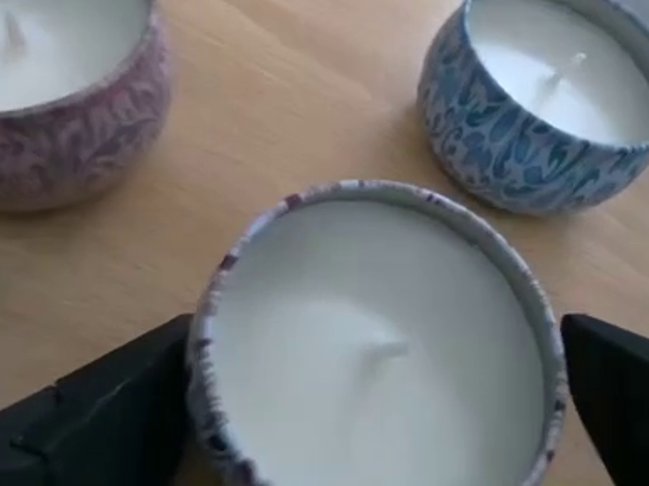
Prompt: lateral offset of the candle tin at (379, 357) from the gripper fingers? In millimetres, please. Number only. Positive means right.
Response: -5

